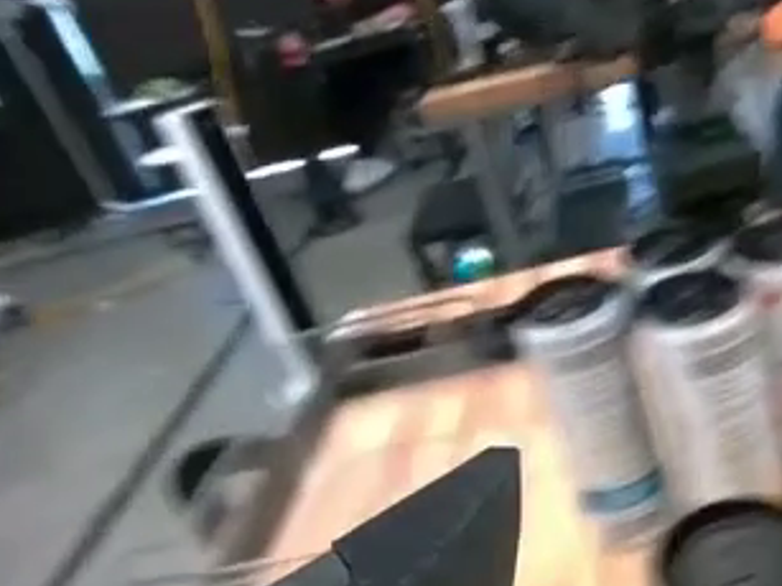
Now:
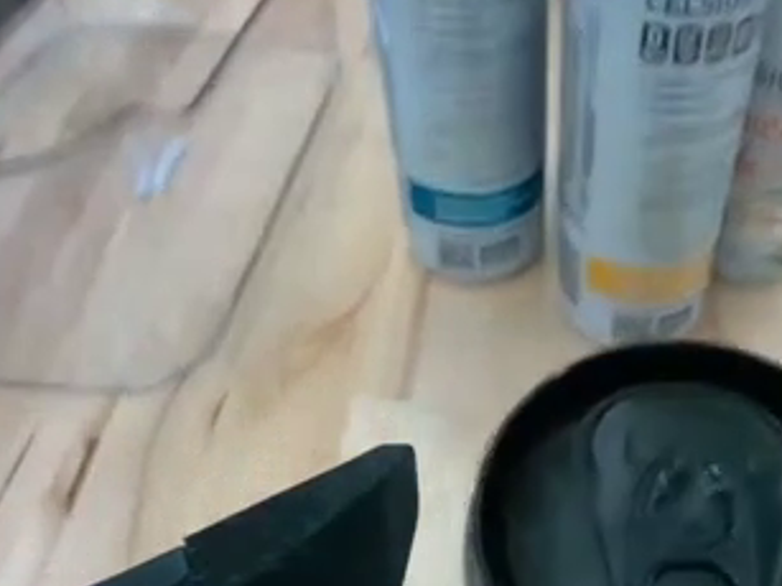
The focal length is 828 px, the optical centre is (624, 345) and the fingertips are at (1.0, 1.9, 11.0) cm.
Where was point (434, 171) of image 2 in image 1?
[594, 478]
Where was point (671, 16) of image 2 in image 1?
[702, 353]
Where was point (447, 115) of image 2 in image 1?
[595, 442]
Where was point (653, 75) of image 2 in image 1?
[703, 385]
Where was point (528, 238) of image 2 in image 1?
[662, 508]
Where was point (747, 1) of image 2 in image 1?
[742, 332]
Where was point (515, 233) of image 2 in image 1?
[654, 507]
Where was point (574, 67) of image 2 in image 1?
[659, 394]
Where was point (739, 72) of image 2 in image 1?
[751, 369]
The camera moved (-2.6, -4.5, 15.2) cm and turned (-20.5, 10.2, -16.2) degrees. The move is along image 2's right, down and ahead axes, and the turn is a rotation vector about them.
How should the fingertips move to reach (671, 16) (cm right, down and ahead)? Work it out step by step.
Same point in image 1: (702, 353)
Lens distortion: small
Without the rotation = (702, 353) rotated by (20.5, -10.2, 16.2) degrees = (593, 50)
Shift in x = 593 - 671 = -78 px
Pixels from centre = 593 - 624 = -31 px
Depth = (focal length · move right - pixels from centre · move ahead) / shift = (828 · (-2.6) - (-31) · 15.2) / (-78) = (-2152.8 - (-471.2)) / (-78) = -1681.6 / (-78) = 21.6 cm
Right of the camera = (x - centre x) · depth / focal length = (671 - 624) · 21.6 / 828 = 1.2 cm
Down from the camera = (y - centre y) · depth / focal length = (16 - 345) · 21.6 / 828 = -8.6 cm
Offset = (right, down, depth) - fingertips = (1.2, -8.6, 21.6) - (1.0, 1.9, 11.0) = (0.2, -10.5, 10.6) cm
Is that point where the fingertips would close? no
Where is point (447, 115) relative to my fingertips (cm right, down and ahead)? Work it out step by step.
Same point in image 1: (595, 442)
Lens distortion: small, but there's too little parallax to triangulate reliably
Depth by eye ≈ 27.0 cm
Right of the camera = (x - centre x) · depth / focal length = (447 - 624) · 27.0 / 828 = -5.8 cm
Down from the camera = (y - centre y) · depth / focal length = (115 - 345) · 27.0 / 828 = -7.5 cm
Offset = (right, down, depth) - fingertips = (-5.8, -7.5, 27.0) - (1.0, 1.9, 11.0) = (-6.8, -9.4, 16.0) cm
Is that point where the fingertips would close? no
